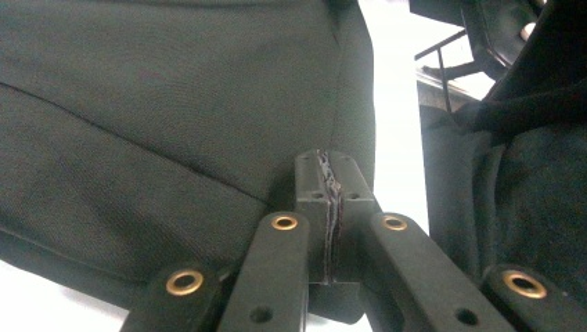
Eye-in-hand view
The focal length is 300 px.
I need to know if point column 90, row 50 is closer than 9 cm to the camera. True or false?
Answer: False
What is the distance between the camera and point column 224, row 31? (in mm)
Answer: The camera is separated from point column 224, row 31 by 150 mm.
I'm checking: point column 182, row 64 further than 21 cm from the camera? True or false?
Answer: False
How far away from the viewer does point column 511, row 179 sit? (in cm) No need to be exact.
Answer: The distance between the lens and point column 511, row 179 is 18 cm.
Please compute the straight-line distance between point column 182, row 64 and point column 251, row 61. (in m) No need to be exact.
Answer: The distance from point column 182, row 64 to point column 251, row 61 is 0.03 m.
